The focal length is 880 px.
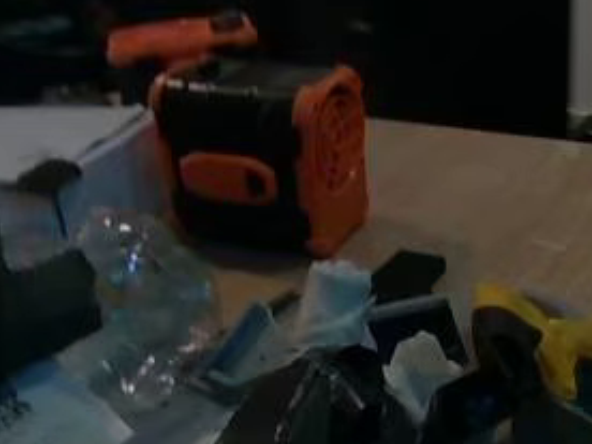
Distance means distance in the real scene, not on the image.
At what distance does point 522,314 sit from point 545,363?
0.02 m

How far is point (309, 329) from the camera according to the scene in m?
0.24

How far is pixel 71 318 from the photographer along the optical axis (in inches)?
7.88

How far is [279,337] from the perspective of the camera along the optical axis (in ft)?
1.03

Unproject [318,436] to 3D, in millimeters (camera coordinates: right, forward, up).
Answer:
(3, 102, -25)

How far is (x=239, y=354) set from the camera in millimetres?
305

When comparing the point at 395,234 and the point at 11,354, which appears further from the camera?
the point at 395,234

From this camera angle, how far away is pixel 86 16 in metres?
1.10

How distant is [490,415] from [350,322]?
48 mm

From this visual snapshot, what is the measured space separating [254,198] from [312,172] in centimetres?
3.1

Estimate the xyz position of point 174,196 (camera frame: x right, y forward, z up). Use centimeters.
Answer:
(-5.6, 42.7, 1.2)

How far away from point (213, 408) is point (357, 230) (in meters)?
0.17

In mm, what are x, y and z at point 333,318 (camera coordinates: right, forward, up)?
(11, 239, -27)

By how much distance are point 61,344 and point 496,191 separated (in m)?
0.29

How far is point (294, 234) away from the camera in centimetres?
40.2

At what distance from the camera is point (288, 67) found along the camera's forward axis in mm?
416

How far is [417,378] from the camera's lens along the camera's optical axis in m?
0.22

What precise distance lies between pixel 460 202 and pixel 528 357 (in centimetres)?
23.0

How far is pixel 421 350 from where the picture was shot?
222mm
